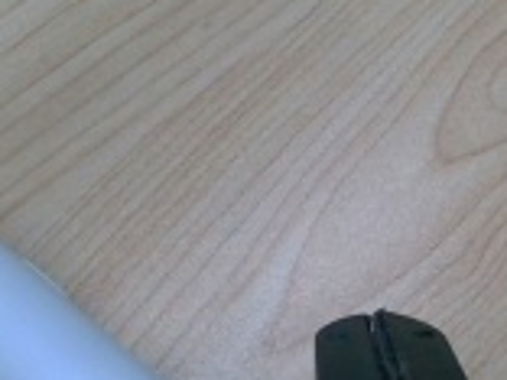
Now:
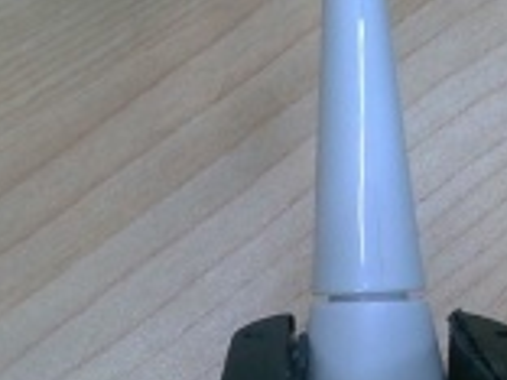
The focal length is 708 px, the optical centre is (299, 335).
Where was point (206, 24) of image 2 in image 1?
out of view
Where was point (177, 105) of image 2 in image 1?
out of view
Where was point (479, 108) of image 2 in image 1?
out of view
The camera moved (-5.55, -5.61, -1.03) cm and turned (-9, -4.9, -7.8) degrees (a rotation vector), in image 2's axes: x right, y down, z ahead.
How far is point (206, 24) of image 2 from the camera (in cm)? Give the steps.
In image 1: out of view, so can't triangulate
Estimated depth ~ 15.5 cm
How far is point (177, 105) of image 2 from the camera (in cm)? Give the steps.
In image 1: out of view, so can't triangulate
Estimated depth ~ 15.1 cm
